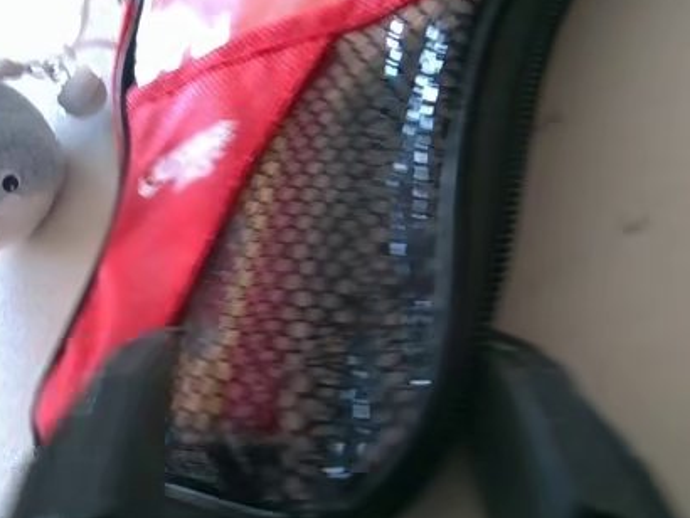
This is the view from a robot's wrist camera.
Depth estimate for the surface at (281, 12), please. Use centimetres. Leave out the unit. 16.5
Compared with the surface at (472, 308), is the surface at (90, 86) farther from the camera? True or false? true
How far into the scene is the surface at (455, 147), counting from the camera (centimetres)? Leave out the unit. 12.7
Which has the larger distance to the camera, the surface at (222, 271) or the surface at (17, 175)? surface at (17, 175)
Depth estimate for the surface at (392, 200), please. Use centimetres. Leave out the unit. 13.0
Roughly how far is the surface at (392, 200) from the surface at (472, 308) in the actual scene (centimetres)? Leave out the unit. 2.6
How much is the distance from the surface at (281, 12) to the surface at (222, 271) (centimetres)? Leave out the unit. 6.7
